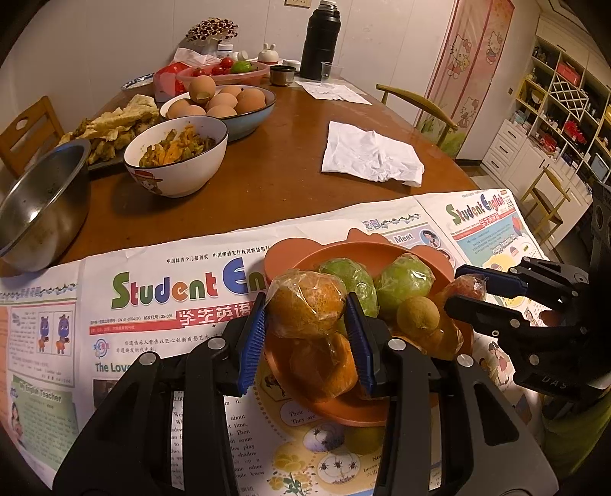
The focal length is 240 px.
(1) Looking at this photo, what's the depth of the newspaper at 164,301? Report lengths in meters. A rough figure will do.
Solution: 0.15 m.
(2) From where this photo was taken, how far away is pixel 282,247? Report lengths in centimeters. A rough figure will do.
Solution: 17 cm.
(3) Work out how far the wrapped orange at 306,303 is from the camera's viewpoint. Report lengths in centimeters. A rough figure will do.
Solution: 10 cm.
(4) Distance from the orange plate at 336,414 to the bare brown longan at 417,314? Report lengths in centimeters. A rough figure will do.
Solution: 7 cm.
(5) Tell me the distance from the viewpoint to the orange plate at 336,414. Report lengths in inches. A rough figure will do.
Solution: 4 in.
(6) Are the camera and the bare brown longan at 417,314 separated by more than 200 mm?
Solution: No.
